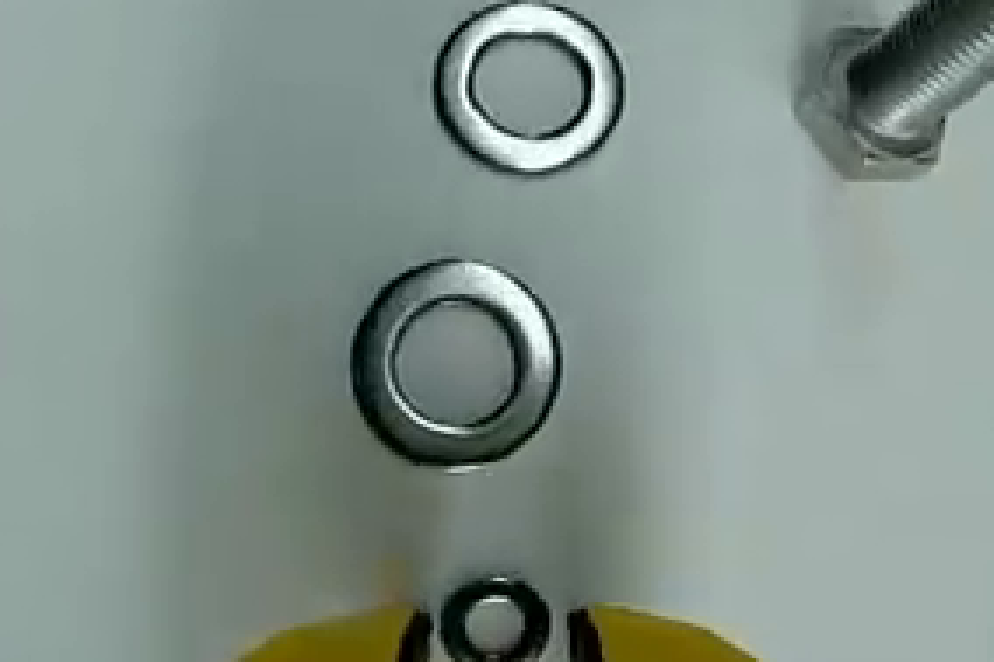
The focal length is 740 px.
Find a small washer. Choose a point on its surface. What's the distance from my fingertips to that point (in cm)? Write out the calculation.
Where the fingertips would meet: at (527, 592), depth: about 12.8 cm
Small washer: at (572, 33), depth: about 13.7 cm
Forward = object depth - fingertip depth = 13.7 - 12.8 = 0.9 cm
Right of the fingertips: about 0.9 cm
Down from the fingertips: about -10.5 cm
Straight-line distance = sqrt(forward^2 + right^2 + down^2) = sqrt(0.9^2 + 0.9^2 + (-10.5)^2) = 10.6 cm
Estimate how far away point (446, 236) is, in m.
0.132
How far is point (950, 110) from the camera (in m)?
0.110
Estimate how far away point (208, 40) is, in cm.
14.0
